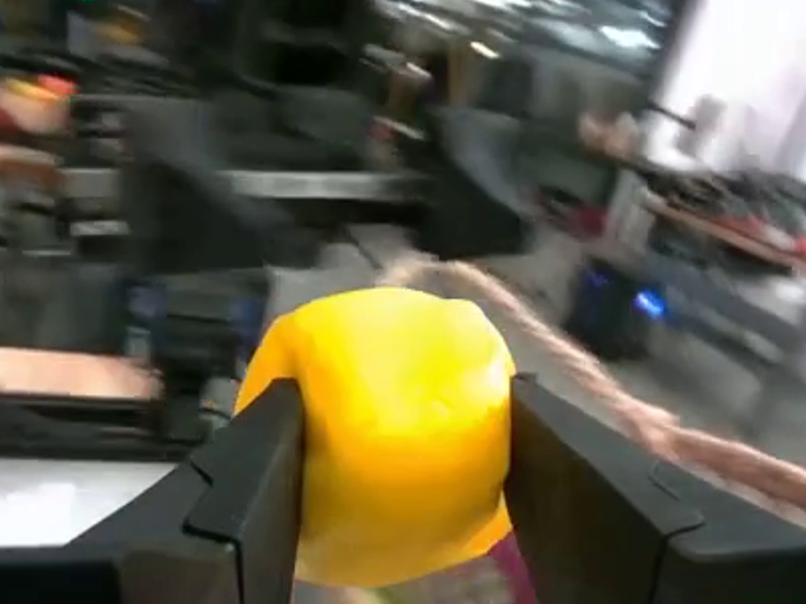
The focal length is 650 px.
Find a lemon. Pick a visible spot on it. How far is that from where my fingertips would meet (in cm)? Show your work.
Where the fingertips would meet: pixel (419, 415), depth ≈ 10.9 cm
Lemon: pixel (391, 354), depth ≈ 10.0 cm
Ahead = object depth - fingertip depth = 10.0 - 10.9 = -0.9 cm
Right of the fingertips ≈ -0.5 cm
Down from the fingertips ≈ -1.1 cm
Straight-line distance = √(ahead² + right² + down²) = √((-0.9)² + (-0.5)² + (-1.1)²) = 1.5 cm
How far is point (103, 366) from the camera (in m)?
0.71
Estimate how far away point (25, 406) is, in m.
0.60
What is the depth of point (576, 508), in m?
0.08
